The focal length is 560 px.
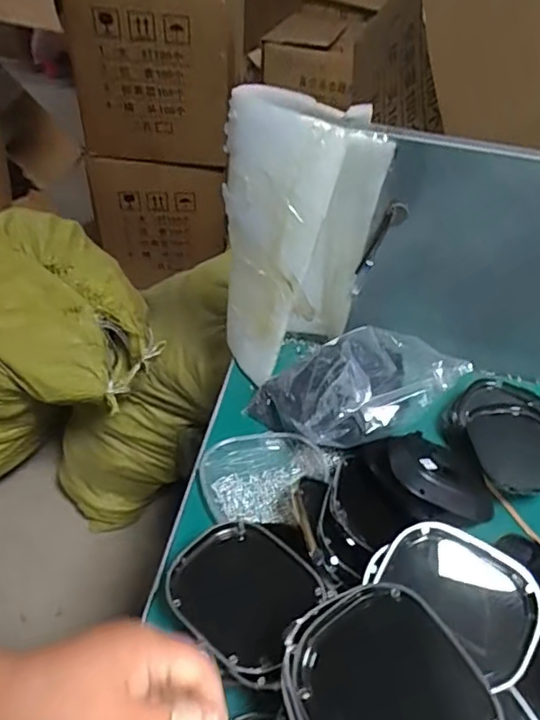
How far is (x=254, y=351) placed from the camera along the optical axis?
77.0 cm

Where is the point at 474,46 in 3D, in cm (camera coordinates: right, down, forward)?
(29.6, -45.1, 81.8)

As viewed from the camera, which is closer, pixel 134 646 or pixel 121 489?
pixel 134 646

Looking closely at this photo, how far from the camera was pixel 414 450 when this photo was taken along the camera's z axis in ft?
2.206

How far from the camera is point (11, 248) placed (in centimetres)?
120.8

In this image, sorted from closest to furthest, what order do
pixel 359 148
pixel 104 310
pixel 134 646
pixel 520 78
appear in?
pixel 134 646
pixel 359 148
pixel 520 78
pixel 104 310

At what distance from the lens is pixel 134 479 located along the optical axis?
4.390 feet

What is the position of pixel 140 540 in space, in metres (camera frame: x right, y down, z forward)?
(-0.338, 0.474, 1.472)

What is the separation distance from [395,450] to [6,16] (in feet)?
4.034

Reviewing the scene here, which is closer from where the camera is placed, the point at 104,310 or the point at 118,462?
the point at 104,310

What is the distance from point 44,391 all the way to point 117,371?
13.7 cm

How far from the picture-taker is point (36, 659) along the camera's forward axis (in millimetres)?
304

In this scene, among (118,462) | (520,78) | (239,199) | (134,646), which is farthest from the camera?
(118,462)

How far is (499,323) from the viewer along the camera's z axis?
2.488ft

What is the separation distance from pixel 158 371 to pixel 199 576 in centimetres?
56.0

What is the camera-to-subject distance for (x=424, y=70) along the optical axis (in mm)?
754

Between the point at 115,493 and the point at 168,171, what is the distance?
39.29 inches

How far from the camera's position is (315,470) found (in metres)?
0.692

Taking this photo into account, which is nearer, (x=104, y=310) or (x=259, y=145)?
(x=259, y=145)

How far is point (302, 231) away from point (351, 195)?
0.224 ft

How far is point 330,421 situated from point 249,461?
127mm

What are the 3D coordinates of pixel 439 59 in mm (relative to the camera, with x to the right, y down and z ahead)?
(251, -441, 837)

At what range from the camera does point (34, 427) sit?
131.6cm
